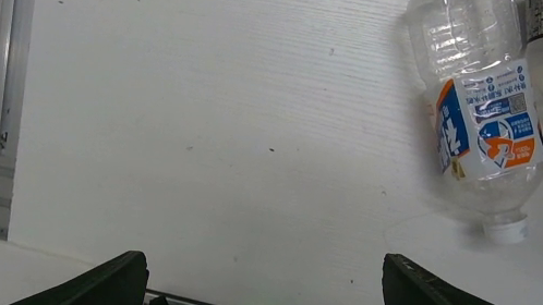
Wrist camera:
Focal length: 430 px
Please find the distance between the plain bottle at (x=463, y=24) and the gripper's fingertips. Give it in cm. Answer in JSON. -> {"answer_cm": 24.1}
